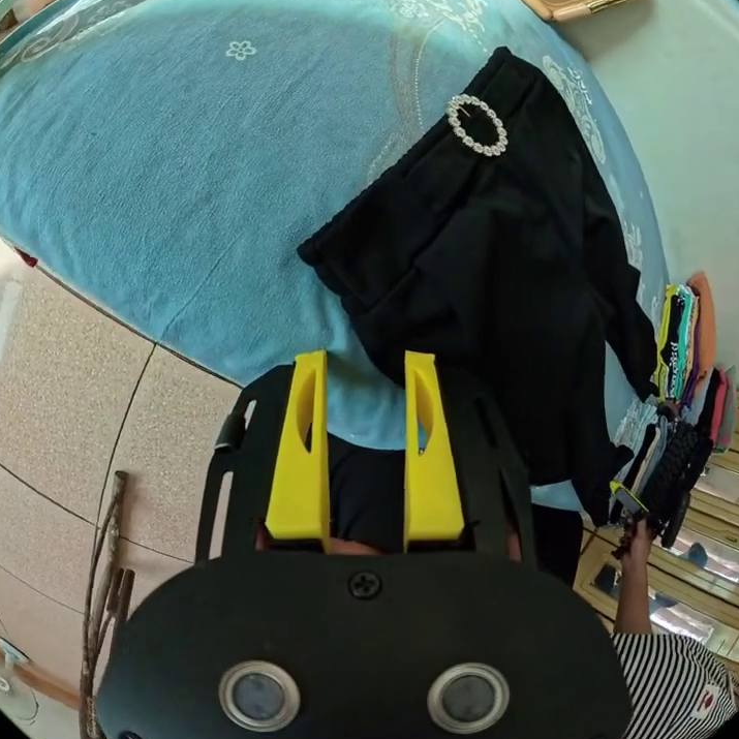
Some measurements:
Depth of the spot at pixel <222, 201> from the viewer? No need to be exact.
Around 19 centimeters.
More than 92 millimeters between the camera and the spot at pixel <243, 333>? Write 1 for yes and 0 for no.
1
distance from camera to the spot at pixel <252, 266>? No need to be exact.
Around 21 centimeters.
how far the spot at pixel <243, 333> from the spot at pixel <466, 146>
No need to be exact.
Around 31 centimeters.
